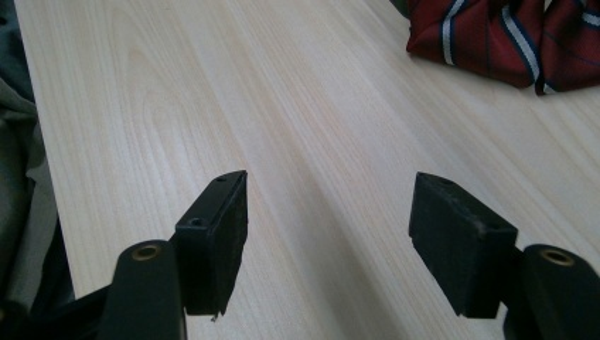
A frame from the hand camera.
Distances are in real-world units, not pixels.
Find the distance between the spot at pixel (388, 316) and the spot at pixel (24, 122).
In the real scene, the spot at pixel (388, 316) and the spot at pixel (24, 122) are separated by 13.1 inches, point to point.

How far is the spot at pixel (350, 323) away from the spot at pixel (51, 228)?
Measured in 3D, the distance from the spot at pixel (350, 323) to the spot at pixel (51, 228) is 9.3 inches.

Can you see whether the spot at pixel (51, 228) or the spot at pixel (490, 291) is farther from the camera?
For the spot at pixel (51, 228) versus the spot at pixel (490, 291), the deeper object is the spot at pixel (51, 228).

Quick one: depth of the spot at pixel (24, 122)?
The spot at pixel (24, 122) sits 10.7 inches from the camera.

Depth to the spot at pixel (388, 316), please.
The camera is separated from the spot at pixel (388, 316) by 5.4 inches.

